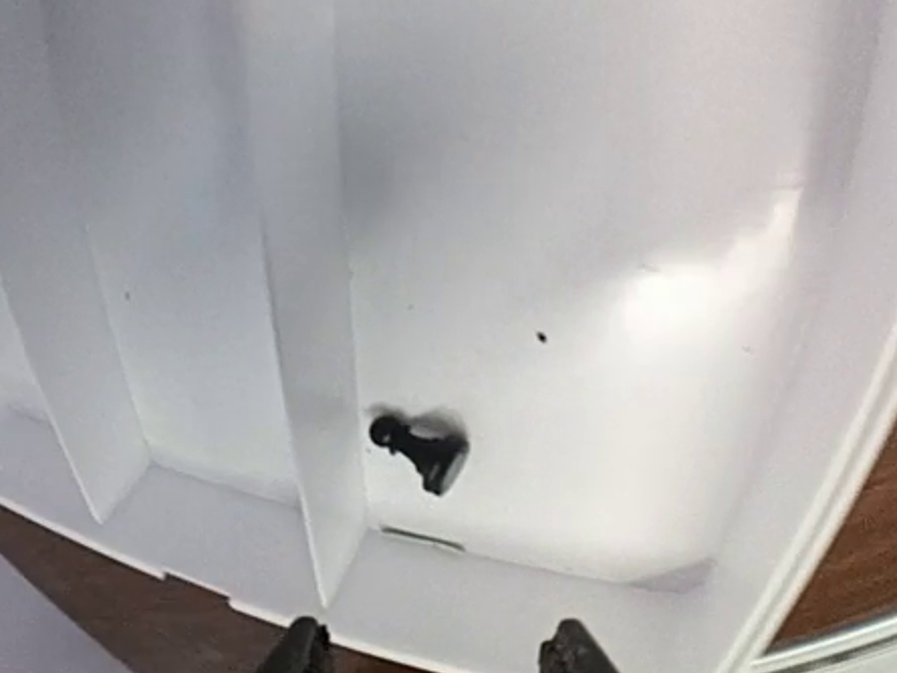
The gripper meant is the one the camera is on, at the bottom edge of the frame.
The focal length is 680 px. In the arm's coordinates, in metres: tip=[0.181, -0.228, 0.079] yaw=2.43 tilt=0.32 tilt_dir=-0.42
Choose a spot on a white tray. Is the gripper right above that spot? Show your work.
White tray: at (224, 129)
Spot straight below the gripper: (532, 383)
Gap right in the picture ≈ -0.072 m
Gap up in the picture ≈ 0.054 m
Picture right, in the arm's axes = (cos(yaw), sin(yaw)) = (cos(2.43), sin(2.43)) = (-0.757, 0.653)
Picture up, in the arm's axes = (-sin(yaw), cos(yaw)) = (-0.653, -0.757)
Move = gap right × picture right + gap up × picture up = -0.072 × (-0.757, 0.653) + 0.054 × (-0.653, -0.757) = (0.019, -0.088) m
New position = tip + move = (0.181, -0.228) + (0.019, -0.088) = (0.200, -0.316) m
Length of the move = √(0.019² + (-0.088)²) = 0.090 m
Lined up (within 0.02 m)? 0.090 ≥ 0.02, so no
